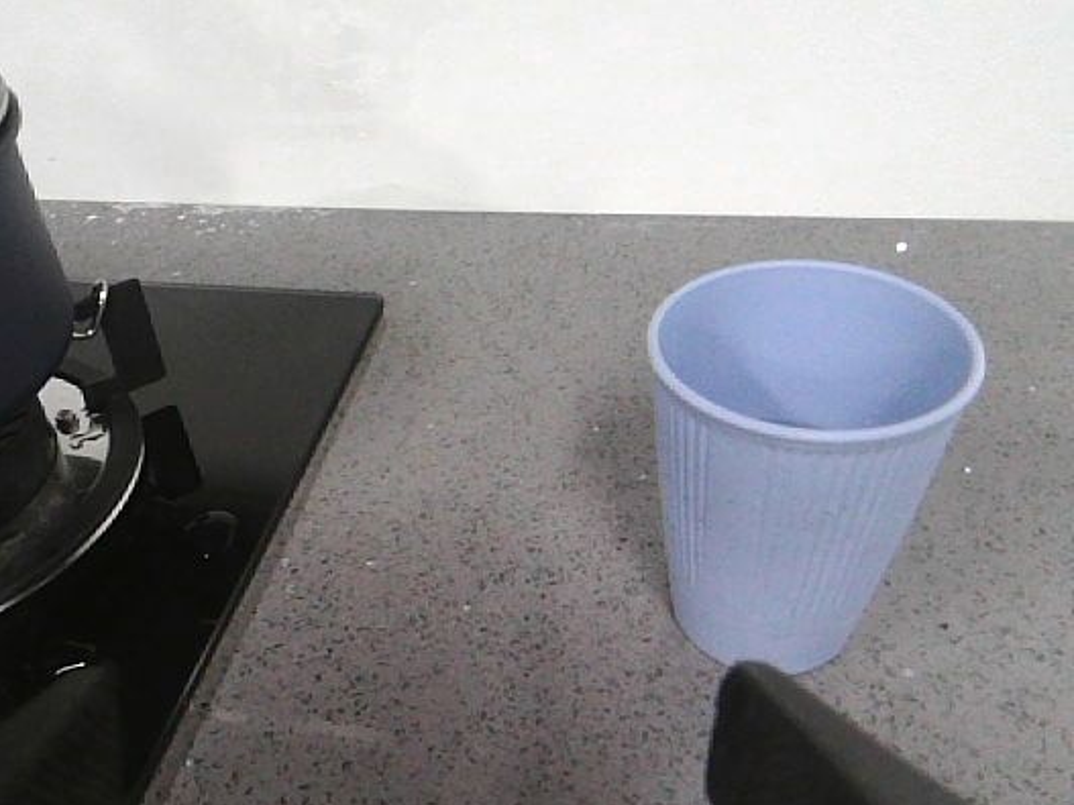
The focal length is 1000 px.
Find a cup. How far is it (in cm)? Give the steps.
Location: (818, 384)
Edges: (679, 622), (859, 268)
Size in pixels = √((859 − 679)² + (622 − 268)²) = 397 px
Physical size ≈ 11.7 cm
Depth = focal length × physical size / size in pixels = 1000 × 11.7 / 397 = 29.5 cm
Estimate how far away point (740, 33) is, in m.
0.472
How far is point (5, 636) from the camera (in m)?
0.345
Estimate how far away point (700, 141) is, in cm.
50.8
